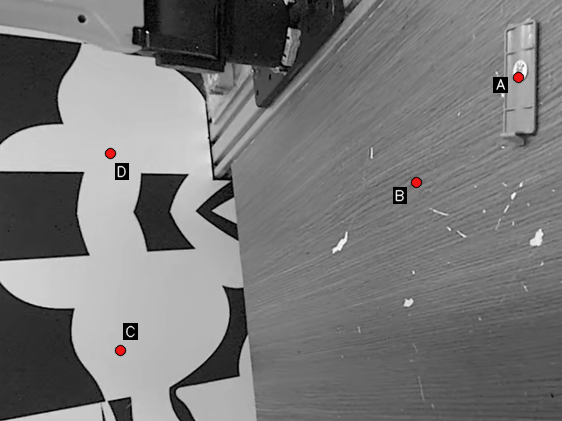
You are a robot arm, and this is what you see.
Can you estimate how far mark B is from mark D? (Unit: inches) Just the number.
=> 20.6
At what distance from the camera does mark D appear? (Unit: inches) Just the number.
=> 32.5
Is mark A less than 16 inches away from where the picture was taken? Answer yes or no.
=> Yes.
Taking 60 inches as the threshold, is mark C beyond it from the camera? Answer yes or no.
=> No.
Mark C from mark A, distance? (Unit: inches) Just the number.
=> 24.0
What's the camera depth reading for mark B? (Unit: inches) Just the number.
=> 15.8
